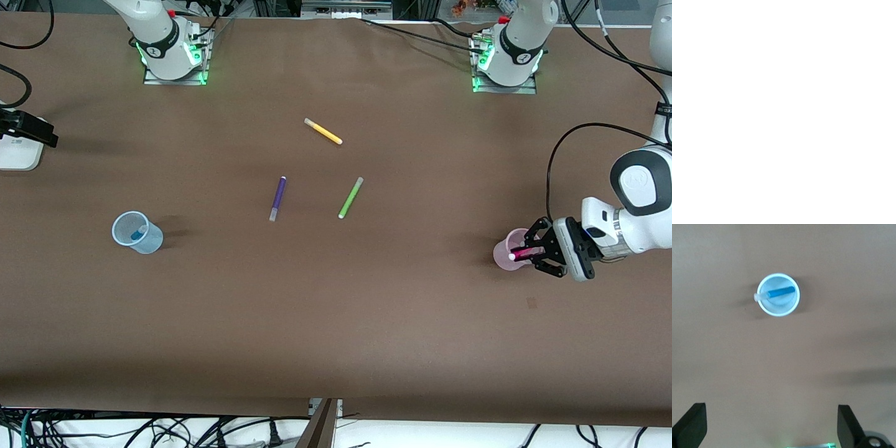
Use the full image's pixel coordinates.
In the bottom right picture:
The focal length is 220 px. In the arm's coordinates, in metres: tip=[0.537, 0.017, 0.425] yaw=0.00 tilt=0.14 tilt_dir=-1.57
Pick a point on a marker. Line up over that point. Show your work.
Marker: at (780, 292)
Going straight down, the gripper lands at: (782, 317)
Offset right in the image: about -0.003 m
Offset up in the image: about 0.050 m
Image right, in the arm's axes = (cos(yaw), sin(yaw)) = (cos(0.00), sin(0.00)) = (1.000, 0.000)
Image up, in the arm's axes = (-sin(yaw), cos(yaw)) = (0.000, 1.000)
Move = offset right * image right + offset up * image up = -0.003 * (1.000, 0.000) + 0.050 * (0.000, 1.000) = (-0.003, 0.050) m
New position = tip + move = (0.537, 0.017) + (-0.003, 0.050) = (0.534, 0.067) m
Length of the move = sqrt((-0.003)^2 + 0.050^2) = 0.050 m
Lined up already (within 0.02 m)? 0.050 >= 0.02, so no
